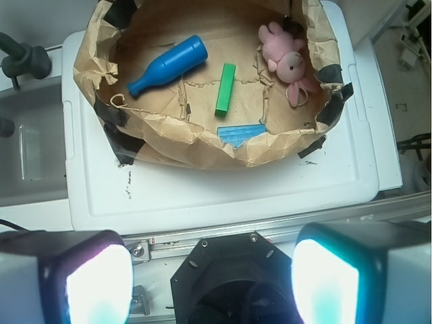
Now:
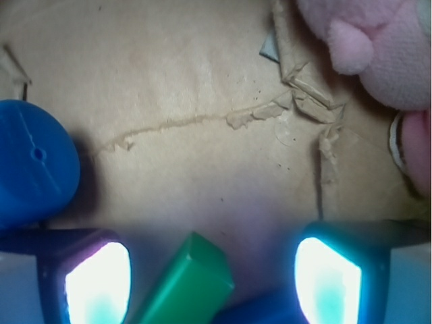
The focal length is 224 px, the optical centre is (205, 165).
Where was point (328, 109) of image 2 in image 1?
[269, 82]
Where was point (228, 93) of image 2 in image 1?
[242, 74]
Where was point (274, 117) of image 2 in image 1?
[254, 82]
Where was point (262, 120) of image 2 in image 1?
[251, 83]
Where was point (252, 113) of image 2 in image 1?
[248, 80]
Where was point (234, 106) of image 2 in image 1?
[243, 78]
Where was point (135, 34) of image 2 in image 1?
[218, 54]
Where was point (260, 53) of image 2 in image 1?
[252, 65]
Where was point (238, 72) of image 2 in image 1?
[246, 69]
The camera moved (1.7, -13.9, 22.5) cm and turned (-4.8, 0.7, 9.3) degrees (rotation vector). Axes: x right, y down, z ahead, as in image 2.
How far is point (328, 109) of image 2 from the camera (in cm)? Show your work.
Same point in image 1: (269, 82)
Lens distortion: small
Corrected for the turn = (269, 82) rotated by (4.8, -0.7, -9.3) degrees = (252, 51)
Parallax in x = 252 - 328 = -76 px
Pixels from centre = 252 - 205 = 47 px
Depth = (focal length * move right - pixels from centre * move ahead) / parallax = (224 * 1.7 - 47 * 22.5) / (-76) = (380.8 - 1057.5) / (-76) = -676.7 / (-76) = 8.9 cm
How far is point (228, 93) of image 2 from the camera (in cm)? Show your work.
Same point in image 1: (242, 74)
Lens distortion: small
Corrected for the turn = (242, 74) rotated by (4.8, -0.7, -9.3) degrees = (223, 47)
Parallax in y = 47 - 93 = -46 px
Pixels from centre = 47 - 165 = -118 px
Depth = (focal length * move down - pixels from centre * move ahead) / parallax = (224 * (-13.9) - (-118) * 22.5) / (-46) = (-3113.6 - (-2655)) / (-46) = -458.6 / (-46) = 10.0 cm
